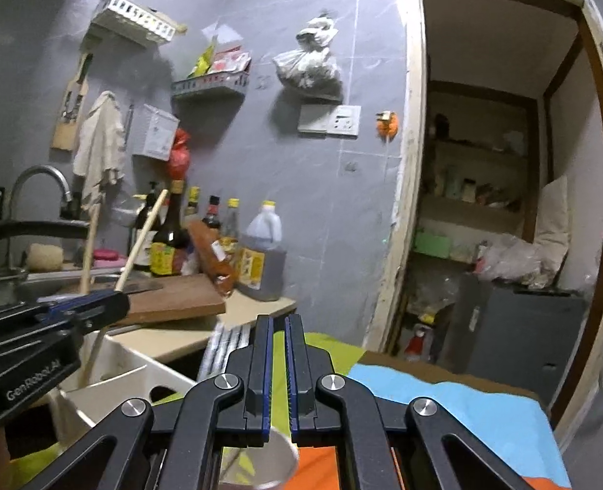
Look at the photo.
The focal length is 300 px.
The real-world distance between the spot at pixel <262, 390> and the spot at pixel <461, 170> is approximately 209.3 cm.
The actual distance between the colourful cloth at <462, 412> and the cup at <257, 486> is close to 35.8 cm.
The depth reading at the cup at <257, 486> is 9.0 cm.
